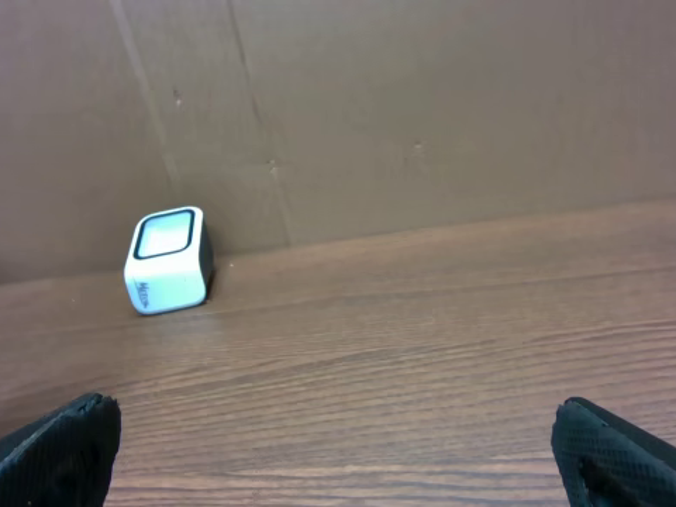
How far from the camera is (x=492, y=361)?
0.370m

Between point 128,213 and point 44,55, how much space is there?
22.4 centimetres

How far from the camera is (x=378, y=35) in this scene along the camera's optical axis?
1.745ft

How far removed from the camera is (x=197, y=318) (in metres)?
0.519

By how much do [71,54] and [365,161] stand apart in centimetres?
39.8

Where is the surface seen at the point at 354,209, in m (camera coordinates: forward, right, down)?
(0.630, 0.023, -0.061)

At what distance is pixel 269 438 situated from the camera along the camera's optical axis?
0.340 metres

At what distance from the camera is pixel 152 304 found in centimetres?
53.9

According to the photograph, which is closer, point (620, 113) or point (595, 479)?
point (595, 479)

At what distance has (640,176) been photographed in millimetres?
574

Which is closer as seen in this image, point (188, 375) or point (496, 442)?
point (496, 442)

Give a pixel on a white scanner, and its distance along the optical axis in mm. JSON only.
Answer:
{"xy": [169, 261], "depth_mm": 530}

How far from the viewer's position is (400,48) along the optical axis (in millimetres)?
536

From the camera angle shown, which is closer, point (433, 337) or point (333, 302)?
point (433, 337)

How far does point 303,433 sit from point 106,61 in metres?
0.517

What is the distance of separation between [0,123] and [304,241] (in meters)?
0.450

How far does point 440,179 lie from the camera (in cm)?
59.9

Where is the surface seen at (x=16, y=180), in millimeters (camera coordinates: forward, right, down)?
(662, -471, -106)
